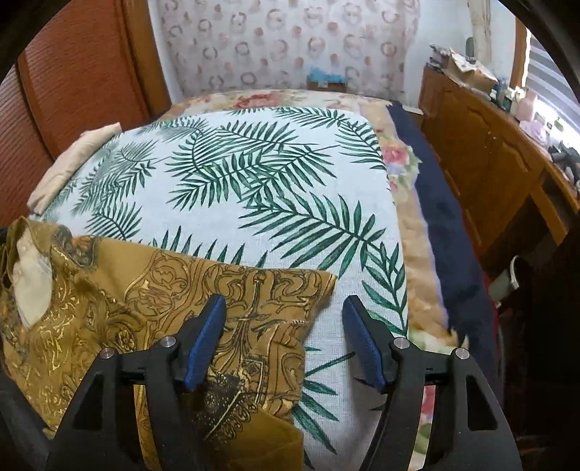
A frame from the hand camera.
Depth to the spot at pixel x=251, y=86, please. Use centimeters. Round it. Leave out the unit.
169

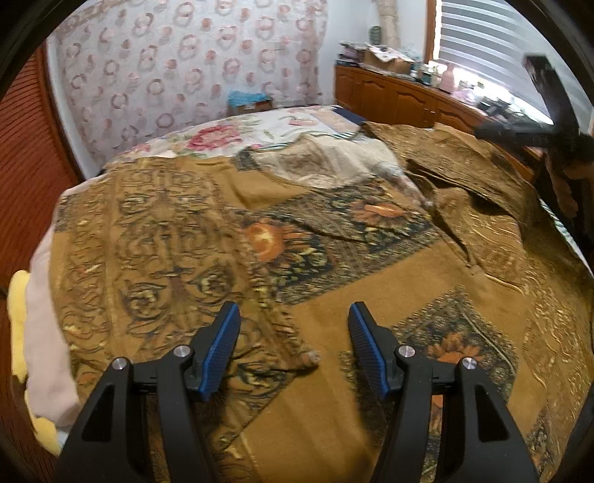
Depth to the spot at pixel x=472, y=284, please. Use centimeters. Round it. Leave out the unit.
12

